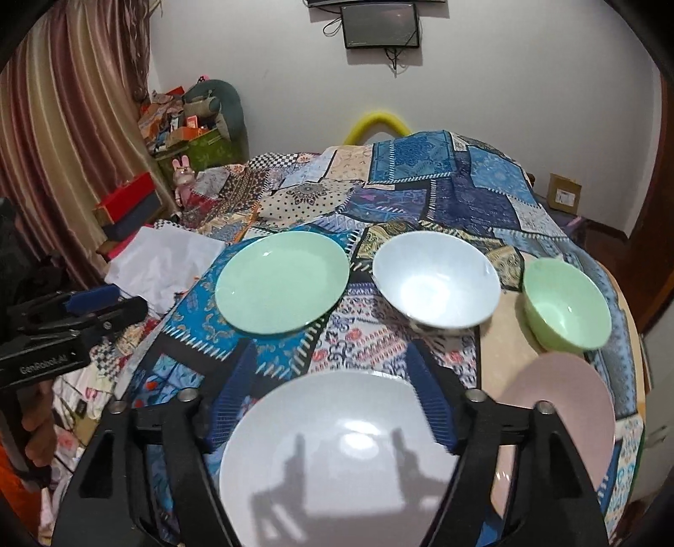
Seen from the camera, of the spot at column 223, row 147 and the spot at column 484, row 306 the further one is the spot at column 223, row 147.
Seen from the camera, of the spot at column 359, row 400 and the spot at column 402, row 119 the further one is the spot at column 402, row 119.
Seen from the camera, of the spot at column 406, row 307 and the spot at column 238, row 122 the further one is the spot at column 238, row 122.
